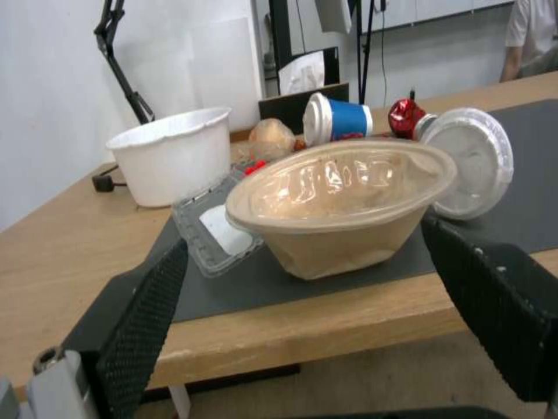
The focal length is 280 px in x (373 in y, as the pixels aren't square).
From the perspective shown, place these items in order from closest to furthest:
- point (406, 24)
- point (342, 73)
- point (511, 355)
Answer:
point (511, 355) → point (406, 24) → point (342, 73)

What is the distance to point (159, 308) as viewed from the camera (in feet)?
0.31

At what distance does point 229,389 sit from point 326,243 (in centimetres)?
103.4

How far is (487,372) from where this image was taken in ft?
3.24

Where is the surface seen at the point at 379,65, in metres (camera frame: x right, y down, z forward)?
(0.991, -1.138, 2.802)

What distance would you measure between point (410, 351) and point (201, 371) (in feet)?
3.60

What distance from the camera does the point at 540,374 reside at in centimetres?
6.7

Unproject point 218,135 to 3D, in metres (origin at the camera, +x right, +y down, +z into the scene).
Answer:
(-0.105, -0.104, 0.482)

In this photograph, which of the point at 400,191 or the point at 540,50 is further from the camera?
the point at 540,50

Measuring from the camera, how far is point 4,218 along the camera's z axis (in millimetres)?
866

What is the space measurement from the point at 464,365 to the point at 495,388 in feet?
0.33

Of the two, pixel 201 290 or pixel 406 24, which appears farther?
pixel 406 24

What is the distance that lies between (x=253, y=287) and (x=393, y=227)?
0.433 feet

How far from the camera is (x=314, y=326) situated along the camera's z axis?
0.725 ft

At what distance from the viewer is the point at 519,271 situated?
7.5 cm

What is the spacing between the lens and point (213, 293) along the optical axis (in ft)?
0.89

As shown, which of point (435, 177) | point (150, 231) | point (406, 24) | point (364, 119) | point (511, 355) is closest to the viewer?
point (511, 355)

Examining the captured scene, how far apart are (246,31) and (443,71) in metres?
2.87

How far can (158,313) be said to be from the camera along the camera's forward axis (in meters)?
0.09

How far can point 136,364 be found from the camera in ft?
0.27

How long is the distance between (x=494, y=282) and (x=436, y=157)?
214 mm

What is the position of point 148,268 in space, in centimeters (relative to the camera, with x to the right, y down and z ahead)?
(-4.4, 1.3, 9.4)

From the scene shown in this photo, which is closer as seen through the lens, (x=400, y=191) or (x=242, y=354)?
(x=242, y=354)
